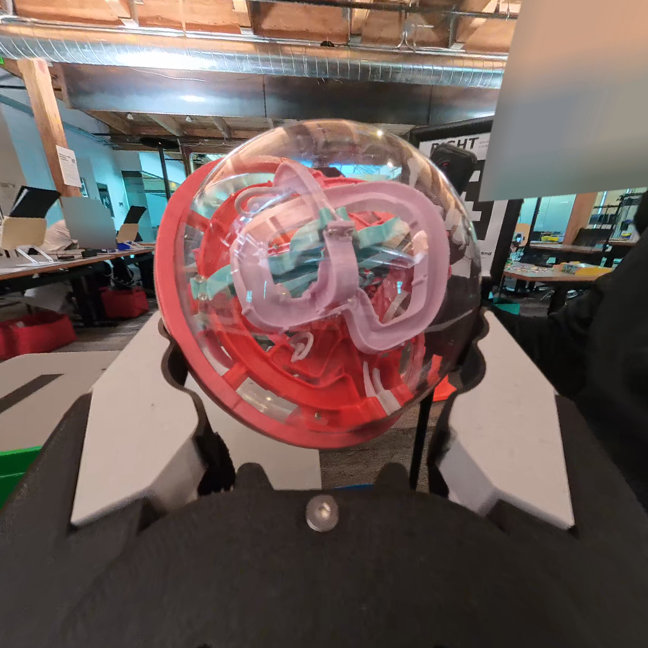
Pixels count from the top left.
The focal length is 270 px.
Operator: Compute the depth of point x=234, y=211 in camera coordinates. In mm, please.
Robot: About 106 millimeters from the camera.
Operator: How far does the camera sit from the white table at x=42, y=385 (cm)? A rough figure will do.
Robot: The camera is 57 centimeters from the white table at x=42, y=385.
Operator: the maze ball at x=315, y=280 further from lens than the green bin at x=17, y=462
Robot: Nope
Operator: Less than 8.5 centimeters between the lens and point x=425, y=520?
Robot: Yep
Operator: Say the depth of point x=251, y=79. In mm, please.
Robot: Roughly 3440 millimeters.
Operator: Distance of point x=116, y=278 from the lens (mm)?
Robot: Close to 3570 millimeters.
